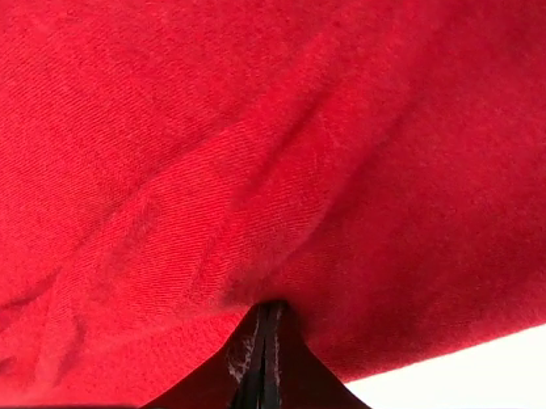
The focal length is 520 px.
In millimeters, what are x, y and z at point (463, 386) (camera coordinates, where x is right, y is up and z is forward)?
(56, -53, 146)

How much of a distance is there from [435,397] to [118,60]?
0.128 meters

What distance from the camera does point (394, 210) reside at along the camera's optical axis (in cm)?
11.6

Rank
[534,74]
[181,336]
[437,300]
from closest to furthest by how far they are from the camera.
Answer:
[534,74] < [437,300] < [181,336]

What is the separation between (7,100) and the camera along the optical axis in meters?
0.126

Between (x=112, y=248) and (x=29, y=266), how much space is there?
2.9 cm

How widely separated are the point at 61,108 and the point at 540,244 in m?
0.112

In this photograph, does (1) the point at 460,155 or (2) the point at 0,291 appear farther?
(2) the point at 0,291

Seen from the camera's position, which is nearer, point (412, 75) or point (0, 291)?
point (412, 75)

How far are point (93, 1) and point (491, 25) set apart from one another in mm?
79

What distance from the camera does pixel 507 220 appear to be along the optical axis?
10.9 centimetres

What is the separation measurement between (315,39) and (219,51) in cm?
2.0

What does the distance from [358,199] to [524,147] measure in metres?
0.036

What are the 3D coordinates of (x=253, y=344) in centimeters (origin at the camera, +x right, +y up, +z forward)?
(-0.4, -2.9, 10.8)

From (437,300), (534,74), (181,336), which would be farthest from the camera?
(181,336)

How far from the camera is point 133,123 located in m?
0.120

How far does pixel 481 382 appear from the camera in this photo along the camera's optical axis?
14.3cm

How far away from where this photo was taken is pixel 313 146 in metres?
0.113

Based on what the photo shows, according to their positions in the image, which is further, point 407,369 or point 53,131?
point 407,369

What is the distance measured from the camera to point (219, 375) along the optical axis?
0.090 m

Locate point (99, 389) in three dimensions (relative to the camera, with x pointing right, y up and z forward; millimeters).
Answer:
(-54, -57, 157)

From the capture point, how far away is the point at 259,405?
7.6 cm

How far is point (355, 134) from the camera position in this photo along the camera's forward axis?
0.359ft
